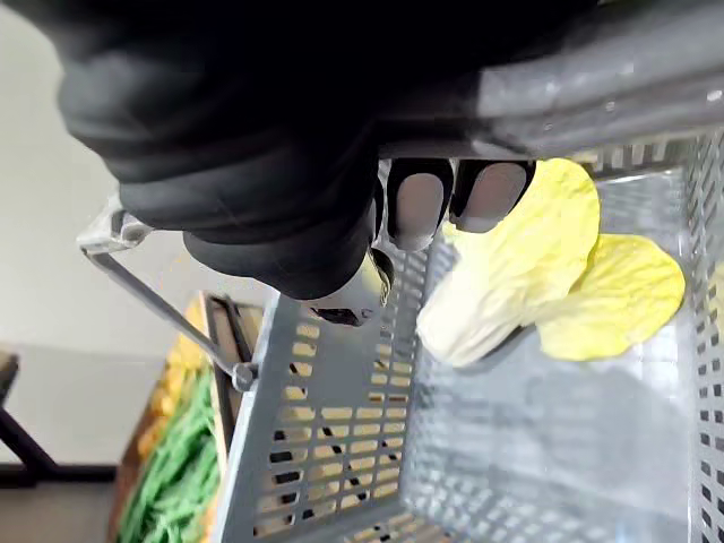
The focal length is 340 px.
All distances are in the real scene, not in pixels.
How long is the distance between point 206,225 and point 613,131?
73 millimetres

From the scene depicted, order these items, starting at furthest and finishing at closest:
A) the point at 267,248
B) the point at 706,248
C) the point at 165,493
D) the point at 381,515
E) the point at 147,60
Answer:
the point at 165,493
the point at 381,515
the point at 706,248
the point at 267,248
the point at 147,60

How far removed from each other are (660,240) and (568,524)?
22.0 centimetres

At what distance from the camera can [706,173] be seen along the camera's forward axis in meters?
0.211

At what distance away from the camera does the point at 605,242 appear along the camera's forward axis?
267mm

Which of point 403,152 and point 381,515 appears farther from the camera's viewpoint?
point 381,515

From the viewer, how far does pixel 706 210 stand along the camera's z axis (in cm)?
20.9

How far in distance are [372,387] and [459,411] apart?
8.2 cm

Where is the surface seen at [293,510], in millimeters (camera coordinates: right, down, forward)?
(-42, 164, 246)

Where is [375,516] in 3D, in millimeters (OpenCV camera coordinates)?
(20, 200, 293)

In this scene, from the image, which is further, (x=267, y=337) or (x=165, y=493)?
(x=165, y=493)

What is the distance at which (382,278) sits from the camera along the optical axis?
111mm

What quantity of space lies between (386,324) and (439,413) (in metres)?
0.098

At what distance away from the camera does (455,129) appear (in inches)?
2.62

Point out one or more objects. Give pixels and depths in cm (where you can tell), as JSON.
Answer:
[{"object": "pale yellow leafy vegetable", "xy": [510, 283]}, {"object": "basket", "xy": [304, 451], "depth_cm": 26.6}]

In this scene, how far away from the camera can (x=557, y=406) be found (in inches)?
10.43

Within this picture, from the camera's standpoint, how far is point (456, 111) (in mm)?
64

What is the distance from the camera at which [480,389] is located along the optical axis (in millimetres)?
304
